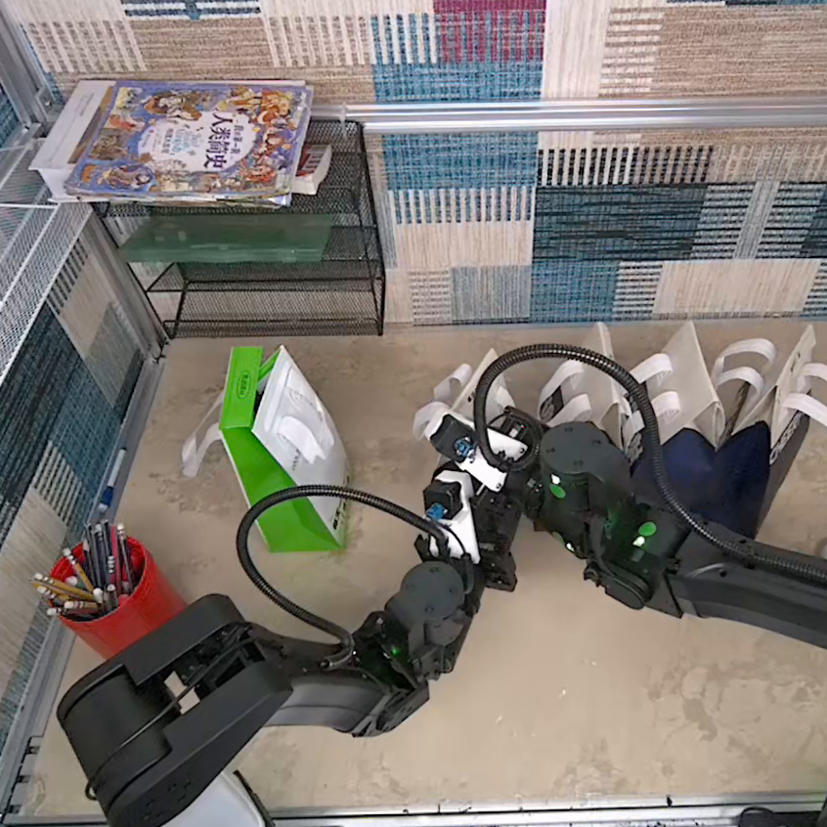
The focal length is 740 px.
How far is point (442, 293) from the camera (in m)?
1.22
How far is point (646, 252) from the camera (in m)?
1.18
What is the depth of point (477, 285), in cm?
121.6
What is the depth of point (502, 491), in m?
0.70
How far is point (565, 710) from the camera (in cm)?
85.7
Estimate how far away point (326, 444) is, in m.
0.90
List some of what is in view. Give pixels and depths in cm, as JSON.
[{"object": "black wire mesh shelf", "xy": [315, 262], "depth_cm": 96.3}, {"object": "green folder on shelf", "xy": [197, 238], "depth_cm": 100.0}]
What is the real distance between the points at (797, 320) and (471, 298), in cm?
56.1
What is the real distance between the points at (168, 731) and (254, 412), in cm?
38.1
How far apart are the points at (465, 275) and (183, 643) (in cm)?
81.1
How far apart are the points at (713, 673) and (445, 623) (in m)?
0.40
